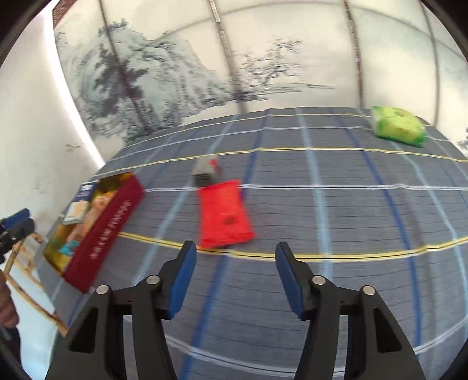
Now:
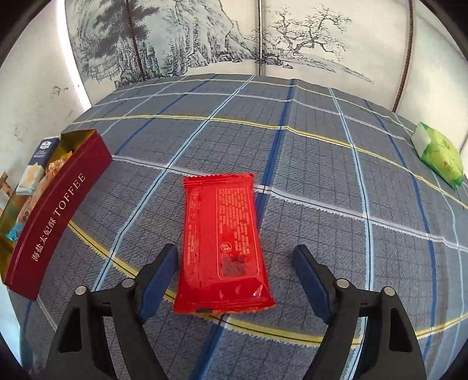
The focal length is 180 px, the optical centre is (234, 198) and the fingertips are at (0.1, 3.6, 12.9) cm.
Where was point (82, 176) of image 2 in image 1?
[126, 202]
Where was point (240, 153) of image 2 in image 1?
[230, 171]
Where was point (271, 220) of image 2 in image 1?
[252, 199]
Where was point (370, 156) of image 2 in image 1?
[324, 150]
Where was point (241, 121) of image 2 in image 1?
[229, 152]
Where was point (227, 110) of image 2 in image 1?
[219, 147]
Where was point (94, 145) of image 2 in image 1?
[133, 181]
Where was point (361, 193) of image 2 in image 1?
[314, 174]
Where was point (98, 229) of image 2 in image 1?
[145, 229]
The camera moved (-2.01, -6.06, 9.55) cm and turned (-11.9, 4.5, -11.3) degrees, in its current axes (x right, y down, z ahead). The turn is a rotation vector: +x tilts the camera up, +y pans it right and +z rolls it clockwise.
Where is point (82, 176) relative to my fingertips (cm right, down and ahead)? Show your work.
Match in image 1: (126, 202)
Lens distortion: too large to triangulate
Depth ≈ 15.6 cm
Right of the camera ≈ -18.0 cm
Down from the camera ≈ -2.6 cm
From the fingertips = (right, down, depth) − fingertips = (-18.0, -2.6, 15.6) − (0.1, 3.6, 12.9) = (-18.1, -6.2, 2.7) cm
If I closed now, would that point be between the fingertips? no
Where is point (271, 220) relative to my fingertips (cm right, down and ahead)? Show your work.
Match in image 1: (252, 199)
Lens distortion: small
Without the rotation = (252, 199) rotated by (11.9, -4.5, 11.3) degrees = (241, 164)
Disparity in y = 164 − 220 = -56 px
Pixels from centre = 164 − 198 = -34 px
Depth = (focal length × move down − pixels from centre × move ahead) / disparity = (180 × (-6.06) − (-34) × 9.55) / (-56) = (-1090.8 − (-324.7)) / (-56) = -766.1 / (-56) = 13.7 cm
Right of the camera = (x − centre x) × depth / focal length = (271 − 234) × 13.7 / 180 = 2.8 cm
Down from the camera = (y − centre y) × depth / focal length = (220 − 198) × 13.7 / 180 = 1.7 cm
From the fingertips = (right, down, depth) − fingertips = (2.8, 1.7, 13.7) − (0.1, 3.6, 12.9) = (2.7, -1.9, 0.8) cm
If I closed now, would that point be between the fingertips? maybe
